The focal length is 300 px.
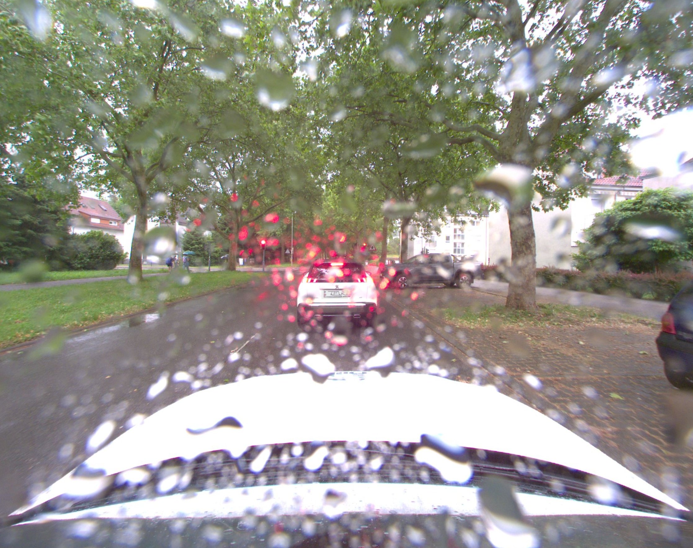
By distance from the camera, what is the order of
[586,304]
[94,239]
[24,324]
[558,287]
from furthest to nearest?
1. [94,239]
2. [558,287]
3. [586,304]
4. [24,324]

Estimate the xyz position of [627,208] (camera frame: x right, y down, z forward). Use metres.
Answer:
(12.38, -2.87, 13.53)

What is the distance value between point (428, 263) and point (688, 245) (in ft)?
33.5

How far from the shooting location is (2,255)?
21.1 metres

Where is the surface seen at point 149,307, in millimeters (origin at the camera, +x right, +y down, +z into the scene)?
(-5950, 982, 8954)

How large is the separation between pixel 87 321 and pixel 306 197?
80.6 feet

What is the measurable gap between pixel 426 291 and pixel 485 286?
406 centimetres

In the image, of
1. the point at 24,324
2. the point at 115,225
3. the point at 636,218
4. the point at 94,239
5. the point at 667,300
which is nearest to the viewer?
the point at 667,300

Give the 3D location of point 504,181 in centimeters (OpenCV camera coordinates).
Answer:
(399, -232, 764)

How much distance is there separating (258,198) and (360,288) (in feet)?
105

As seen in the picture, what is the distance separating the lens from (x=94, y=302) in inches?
340

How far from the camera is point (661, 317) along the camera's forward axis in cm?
349

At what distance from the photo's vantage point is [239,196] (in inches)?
1215

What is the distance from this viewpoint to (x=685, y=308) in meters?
3.33

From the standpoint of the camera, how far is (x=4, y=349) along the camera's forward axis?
16.2ft

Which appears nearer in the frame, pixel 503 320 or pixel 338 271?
pixel 338 271

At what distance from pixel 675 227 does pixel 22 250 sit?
39.2 metres

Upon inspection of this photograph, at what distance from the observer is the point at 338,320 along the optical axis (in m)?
6.24

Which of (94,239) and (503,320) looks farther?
(94,239)

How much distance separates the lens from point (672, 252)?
12531 mm

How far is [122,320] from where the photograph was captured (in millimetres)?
7622

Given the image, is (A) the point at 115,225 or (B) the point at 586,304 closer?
(B) the point at 586,304

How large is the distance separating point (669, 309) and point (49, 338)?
374 inches
